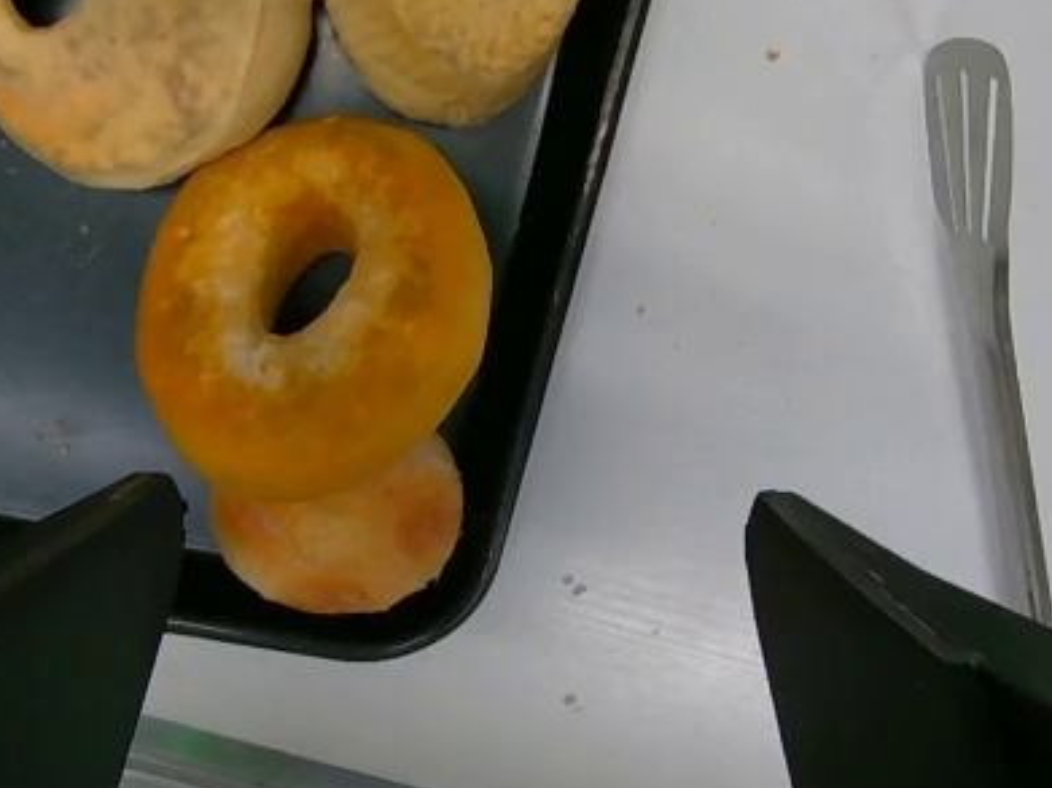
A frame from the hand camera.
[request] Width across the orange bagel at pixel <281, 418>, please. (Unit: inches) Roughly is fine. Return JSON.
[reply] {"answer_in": 3}
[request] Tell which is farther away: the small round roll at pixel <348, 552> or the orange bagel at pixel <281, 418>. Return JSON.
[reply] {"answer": "small round roll"}
